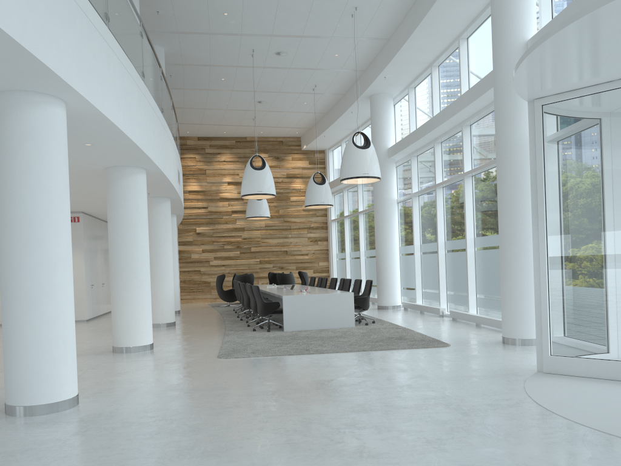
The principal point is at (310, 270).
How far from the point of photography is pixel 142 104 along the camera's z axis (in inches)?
312

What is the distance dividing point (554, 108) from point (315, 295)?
242 inches

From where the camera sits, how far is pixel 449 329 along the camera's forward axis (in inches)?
411

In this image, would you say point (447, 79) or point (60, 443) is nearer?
point (60, 443)

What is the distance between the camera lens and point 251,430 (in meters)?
4.42

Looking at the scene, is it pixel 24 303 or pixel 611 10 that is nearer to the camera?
pixel 611 10

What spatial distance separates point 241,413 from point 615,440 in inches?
119

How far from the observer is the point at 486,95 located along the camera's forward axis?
9.74 meters

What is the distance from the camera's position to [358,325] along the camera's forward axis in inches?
454

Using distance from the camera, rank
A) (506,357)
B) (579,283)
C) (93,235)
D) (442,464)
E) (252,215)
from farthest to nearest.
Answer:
(252,215)
(93,235)
(506,357)
(579,283)
(442,464)

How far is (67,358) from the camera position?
5.35 m

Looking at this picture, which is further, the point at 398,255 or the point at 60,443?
the point at 398,255

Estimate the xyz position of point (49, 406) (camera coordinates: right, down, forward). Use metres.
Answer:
(-2.51, 1.31, 5.18)

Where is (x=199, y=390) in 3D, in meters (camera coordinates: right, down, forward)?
(-1.23, 1.33, 5.96)

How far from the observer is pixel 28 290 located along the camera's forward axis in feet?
16.8

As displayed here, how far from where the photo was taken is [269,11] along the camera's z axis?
37.1 feet

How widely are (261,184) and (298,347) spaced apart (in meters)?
5.55

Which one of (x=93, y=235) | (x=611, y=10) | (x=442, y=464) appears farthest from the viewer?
(x=93, y=235)

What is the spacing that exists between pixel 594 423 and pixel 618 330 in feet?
6.00

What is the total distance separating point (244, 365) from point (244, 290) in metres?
6.12

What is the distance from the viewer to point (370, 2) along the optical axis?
11088 millimetres

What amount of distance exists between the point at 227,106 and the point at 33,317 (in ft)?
45.8

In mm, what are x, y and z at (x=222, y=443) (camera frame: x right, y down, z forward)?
(-671, 1324, 4120)
